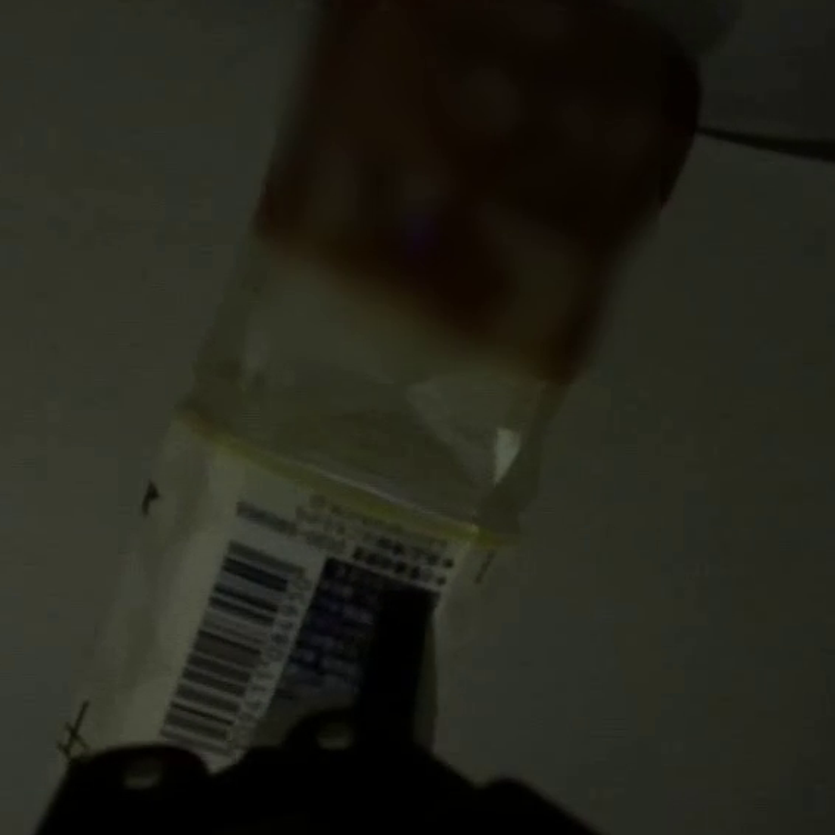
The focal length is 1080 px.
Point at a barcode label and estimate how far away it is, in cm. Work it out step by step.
Location: (241, 639)
Edge pixels: (194, 638), (275, 668)
Size in pixels = √((275 − 194)² + (668 − 638)²) = 86 px
True size ≈ 1.3 cm
Depth = focal length × true size ÷ size in pixels = 1080 × 1.3 ÷ 86 = 16.3 cm
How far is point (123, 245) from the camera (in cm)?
33.0
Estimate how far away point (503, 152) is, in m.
0.176
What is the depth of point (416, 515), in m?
0.171
